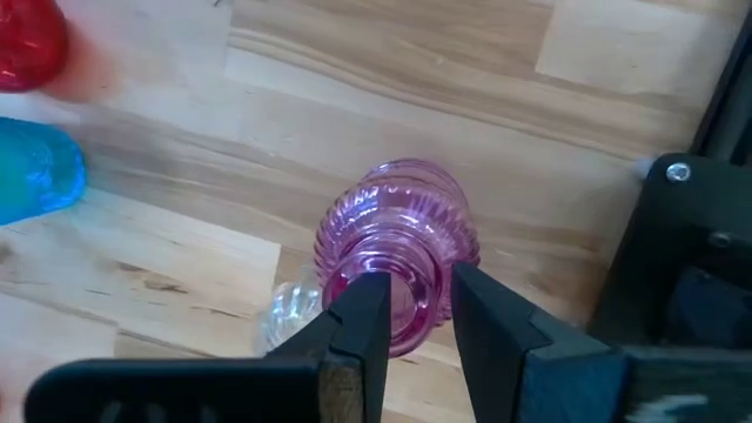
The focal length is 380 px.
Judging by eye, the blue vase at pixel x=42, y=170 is 214 mm from the camera.
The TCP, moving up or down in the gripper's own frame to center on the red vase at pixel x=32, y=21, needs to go 80 mm up.
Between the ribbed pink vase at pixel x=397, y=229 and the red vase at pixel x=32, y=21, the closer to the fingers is the ribbed pink vase.
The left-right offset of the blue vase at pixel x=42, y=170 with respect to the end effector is 205 mm left.
